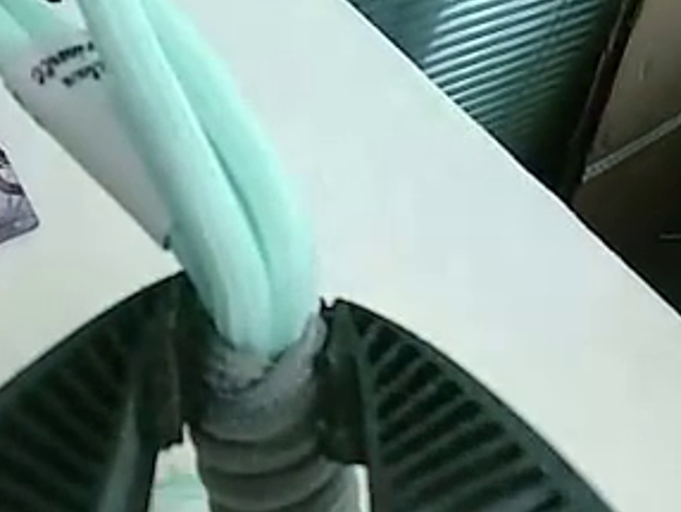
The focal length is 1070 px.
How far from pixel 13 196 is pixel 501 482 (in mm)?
441

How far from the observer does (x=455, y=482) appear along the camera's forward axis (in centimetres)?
10.2

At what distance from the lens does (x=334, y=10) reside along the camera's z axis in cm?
68.3

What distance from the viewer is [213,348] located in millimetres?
132

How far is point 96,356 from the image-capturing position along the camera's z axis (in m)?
0.12

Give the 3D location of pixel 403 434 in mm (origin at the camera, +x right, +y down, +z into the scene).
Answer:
(6, 18, 109)

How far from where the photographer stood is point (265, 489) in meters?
0.14

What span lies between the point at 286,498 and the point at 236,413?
15mm

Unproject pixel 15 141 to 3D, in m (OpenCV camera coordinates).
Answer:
(-0.167, -0.059, 0.545)

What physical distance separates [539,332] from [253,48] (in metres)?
0.24

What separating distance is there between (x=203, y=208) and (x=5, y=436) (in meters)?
0.03

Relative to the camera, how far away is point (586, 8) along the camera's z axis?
1.35m

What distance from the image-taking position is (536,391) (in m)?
0.53

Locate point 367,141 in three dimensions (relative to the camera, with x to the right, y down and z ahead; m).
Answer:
(0.016, -0.065, 0.608)

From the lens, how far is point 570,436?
0.52m

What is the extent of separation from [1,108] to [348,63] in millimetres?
211

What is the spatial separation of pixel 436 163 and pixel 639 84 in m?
0.87

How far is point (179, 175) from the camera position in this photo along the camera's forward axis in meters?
0.12
